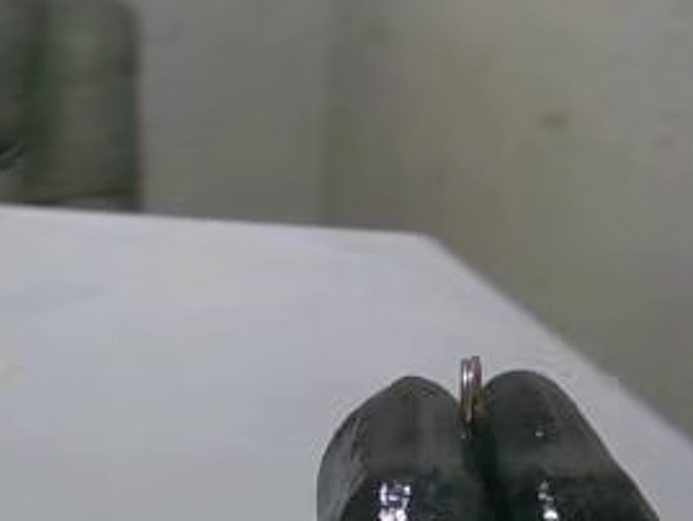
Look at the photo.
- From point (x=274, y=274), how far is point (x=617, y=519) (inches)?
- That's roughly 30.3 inches.
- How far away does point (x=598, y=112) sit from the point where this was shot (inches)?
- Point (x=598, y=112) sits about 36.6 inches away.
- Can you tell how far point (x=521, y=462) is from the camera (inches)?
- 3.0 inches, roughly.
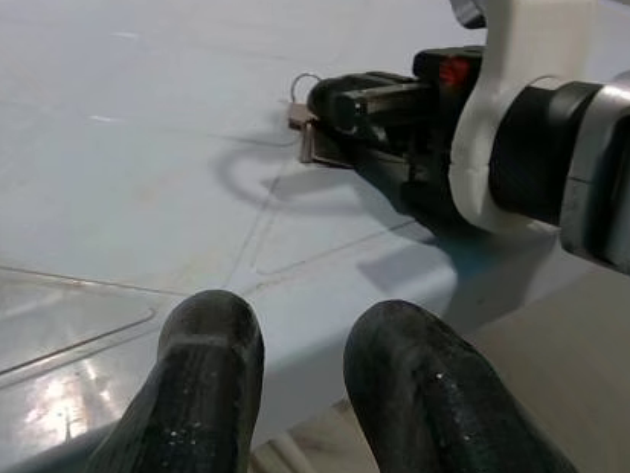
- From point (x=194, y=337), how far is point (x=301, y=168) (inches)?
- That's roughly 7.8 inches.
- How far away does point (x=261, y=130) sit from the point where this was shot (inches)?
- Point (x=261, y=130) sits about 11.8 inches away.
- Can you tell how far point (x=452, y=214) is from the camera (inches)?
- 9.8 inches, roughly.
